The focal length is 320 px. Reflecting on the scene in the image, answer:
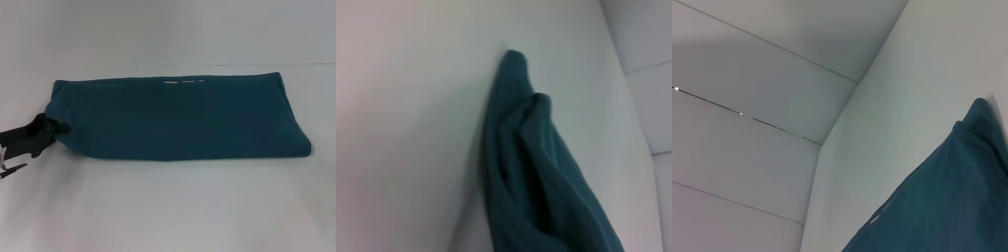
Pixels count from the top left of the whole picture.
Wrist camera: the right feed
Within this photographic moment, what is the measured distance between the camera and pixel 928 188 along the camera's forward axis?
0.440m

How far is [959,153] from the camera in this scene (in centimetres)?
40.0

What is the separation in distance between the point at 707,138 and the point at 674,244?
15.83 inches

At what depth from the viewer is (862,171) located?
75.2cm

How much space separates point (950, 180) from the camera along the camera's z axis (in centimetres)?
39.8

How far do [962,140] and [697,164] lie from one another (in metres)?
0.980

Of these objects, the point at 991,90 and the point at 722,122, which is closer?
the point at 991,90

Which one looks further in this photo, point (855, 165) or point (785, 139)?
point (785, 139)

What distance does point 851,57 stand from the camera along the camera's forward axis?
1.092 m

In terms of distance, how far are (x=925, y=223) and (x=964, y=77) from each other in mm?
216

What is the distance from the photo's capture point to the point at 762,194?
114.1 centimetres

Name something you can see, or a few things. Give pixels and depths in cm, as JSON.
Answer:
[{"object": "pale wall panels", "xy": [751, 105], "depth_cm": 128.4}, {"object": "shirt", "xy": [944, 205], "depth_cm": 39.2}]

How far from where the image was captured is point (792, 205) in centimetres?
116.0

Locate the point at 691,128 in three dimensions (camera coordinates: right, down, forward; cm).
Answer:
(-56.9, 0.4, 120.1)

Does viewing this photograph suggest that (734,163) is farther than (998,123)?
Yes

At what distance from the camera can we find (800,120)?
131.2cm

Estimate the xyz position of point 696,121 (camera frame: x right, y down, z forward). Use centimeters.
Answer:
(-56.1, -2.2, 122.7)

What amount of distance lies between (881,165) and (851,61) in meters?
0.548
